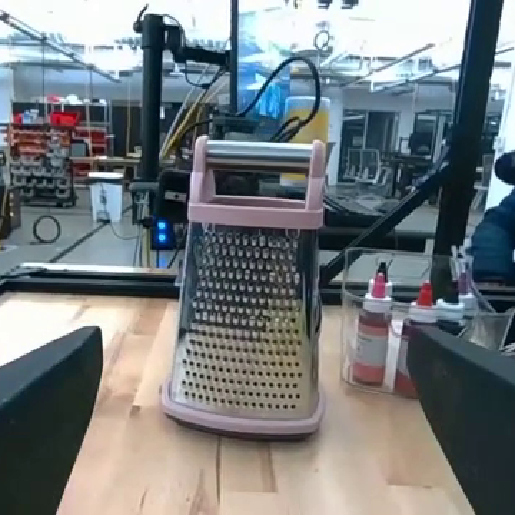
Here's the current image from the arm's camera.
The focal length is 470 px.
Forward gap along the tool axis between gripper tips and the bottle at pixel (374, 326), in millimetres? Just the number.

342

How far from the tips of my gripper is the red cap at pixel (424, 299), in millimetres? Just the number.

416

